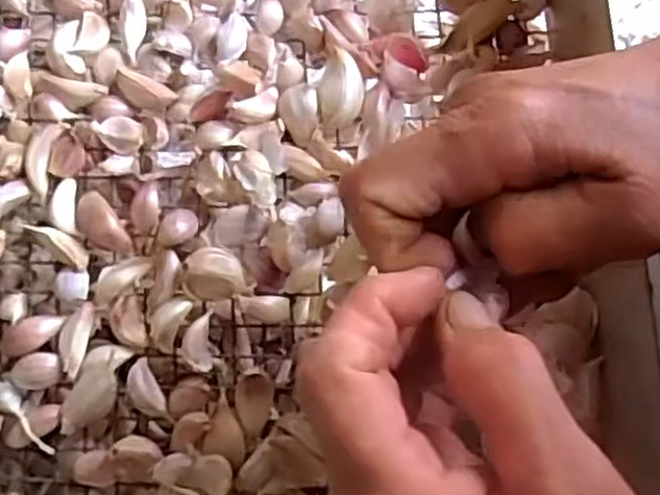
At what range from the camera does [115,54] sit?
34.8cm

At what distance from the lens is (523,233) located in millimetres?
205

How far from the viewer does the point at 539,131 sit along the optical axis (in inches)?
7.81

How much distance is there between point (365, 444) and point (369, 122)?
0.19 metres

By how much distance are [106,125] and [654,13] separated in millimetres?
232

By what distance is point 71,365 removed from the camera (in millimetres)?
333

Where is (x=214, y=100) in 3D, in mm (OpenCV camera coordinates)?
(-53, -68, 340)

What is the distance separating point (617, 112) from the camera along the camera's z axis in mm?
198

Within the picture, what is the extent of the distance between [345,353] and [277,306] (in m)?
0.15

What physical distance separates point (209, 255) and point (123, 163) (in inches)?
2.36

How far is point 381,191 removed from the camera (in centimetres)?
21.2

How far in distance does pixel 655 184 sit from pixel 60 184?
254 mm

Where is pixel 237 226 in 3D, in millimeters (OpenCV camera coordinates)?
(-41, -11, 334)

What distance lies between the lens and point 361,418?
18.0 centimetres

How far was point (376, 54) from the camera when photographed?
344 millimetres

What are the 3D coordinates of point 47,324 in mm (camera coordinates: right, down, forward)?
(-124, 32, 340)

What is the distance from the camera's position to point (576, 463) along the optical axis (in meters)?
0.18
